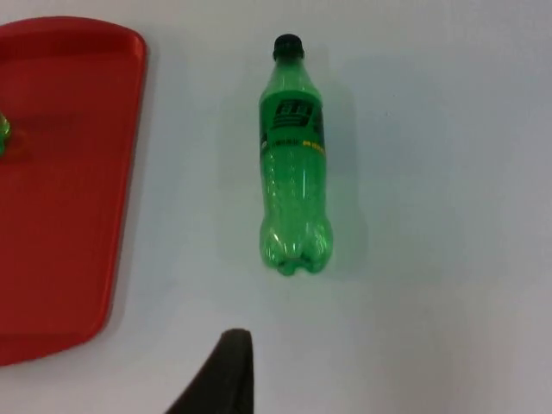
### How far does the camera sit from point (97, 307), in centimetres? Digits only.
46.7

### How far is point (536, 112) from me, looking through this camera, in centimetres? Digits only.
49.5

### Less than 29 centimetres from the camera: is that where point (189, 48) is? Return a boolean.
false

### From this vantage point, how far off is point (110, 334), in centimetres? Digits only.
45.8

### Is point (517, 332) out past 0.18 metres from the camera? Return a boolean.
true

